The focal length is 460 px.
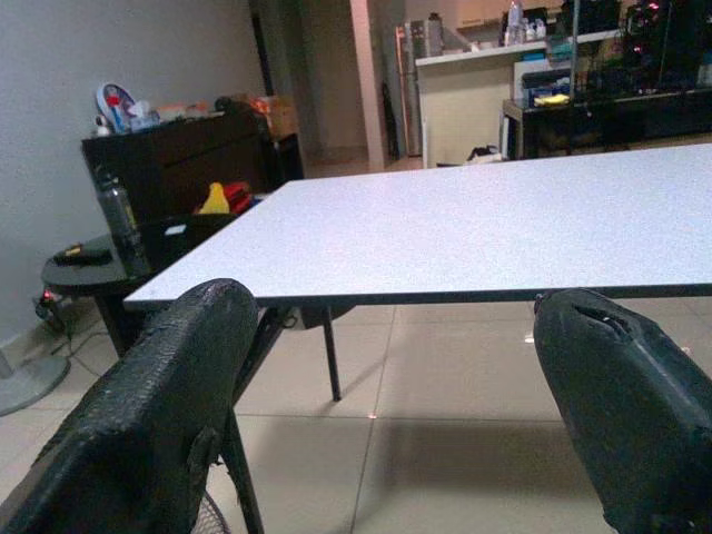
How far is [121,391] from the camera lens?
61 millimetres

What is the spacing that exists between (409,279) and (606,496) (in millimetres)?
476

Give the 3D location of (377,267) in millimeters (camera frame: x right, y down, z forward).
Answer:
(18, -1, 594)

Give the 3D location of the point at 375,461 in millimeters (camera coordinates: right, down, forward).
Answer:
(27, 455, 1075)

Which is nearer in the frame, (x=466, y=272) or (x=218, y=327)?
(x=218, y=327)

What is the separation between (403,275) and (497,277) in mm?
112

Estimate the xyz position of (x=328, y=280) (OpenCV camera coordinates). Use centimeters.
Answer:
(-4.5, 1.6, 58.4)

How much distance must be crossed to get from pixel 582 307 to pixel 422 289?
0.452 meters

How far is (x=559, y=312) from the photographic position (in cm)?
8.0

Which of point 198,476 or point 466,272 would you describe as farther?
point 466,272

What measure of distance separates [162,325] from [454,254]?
0.546 meters

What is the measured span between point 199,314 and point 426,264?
0.519 metres

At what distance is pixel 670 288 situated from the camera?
47.0 centimetres

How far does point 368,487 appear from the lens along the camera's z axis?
3.299 feet

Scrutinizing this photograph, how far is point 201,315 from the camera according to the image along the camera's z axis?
0.243 feet

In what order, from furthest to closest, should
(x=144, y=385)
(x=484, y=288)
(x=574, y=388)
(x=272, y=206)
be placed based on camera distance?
(x=272, y=206) → (x=484, y=288) → (x=574, y=388) → (x=144, y=385)

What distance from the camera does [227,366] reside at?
8.2 centimetres

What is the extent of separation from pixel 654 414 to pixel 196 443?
0.070 m

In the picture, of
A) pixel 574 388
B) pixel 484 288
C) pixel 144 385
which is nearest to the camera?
pixel 144 385

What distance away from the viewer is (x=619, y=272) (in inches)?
19.70

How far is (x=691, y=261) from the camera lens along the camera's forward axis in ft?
1.643

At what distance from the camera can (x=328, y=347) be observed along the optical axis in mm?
1200

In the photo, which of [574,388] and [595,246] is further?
[595,246]
